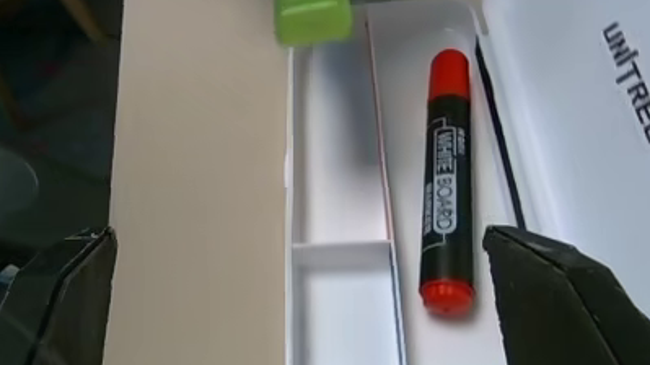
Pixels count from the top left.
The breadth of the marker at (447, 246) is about 1.6 centimetres.
